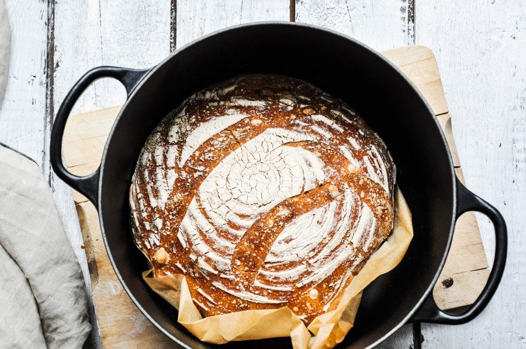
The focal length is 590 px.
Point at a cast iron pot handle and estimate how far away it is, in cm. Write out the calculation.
Location: (495, 274)
Endpoints: (450, 324), (490, 205)
Apparent size = √((490 − 450)² + (324 − 205)²) = 126 px
Real size ≈ 9.1 cm
Depth = focal length × real size ÷ apparent size = 590 × 9.1 ÷ 126 = 42.6 cm
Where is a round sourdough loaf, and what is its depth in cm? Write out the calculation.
Location: (263, 196)
Endpoints: (130, 199), (391, 192)
Apparent size = √((391 − 130)² + (199 − 192)²) = 261 px
Real size ≈ 21.0 cm
Depth = focal length × real size ÷ apparent size = 590 × 21.0 ÷ 261 = 47.5 cm
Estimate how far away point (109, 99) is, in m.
0.547
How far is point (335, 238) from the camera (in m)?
0.466
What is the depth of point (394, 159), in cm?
50.4
